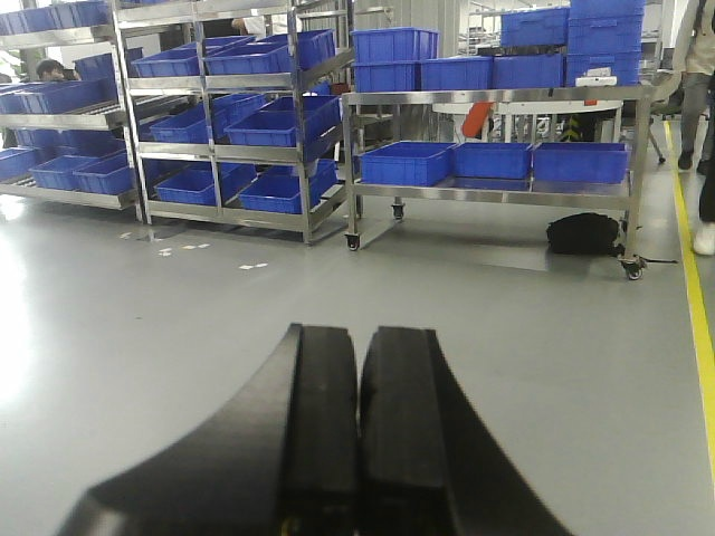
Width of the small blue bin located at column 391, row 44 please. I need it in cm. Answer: Roughly 14.6 cm.
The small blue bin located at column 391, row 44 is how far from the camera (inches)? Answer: Roughly 104.3 in.
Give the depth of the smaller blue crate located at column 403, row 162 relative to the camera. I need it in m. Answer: Roughly 2.816 m.
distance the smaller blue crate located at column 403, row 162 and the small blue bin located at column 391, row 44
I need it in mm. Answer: Roughly 569 mm.
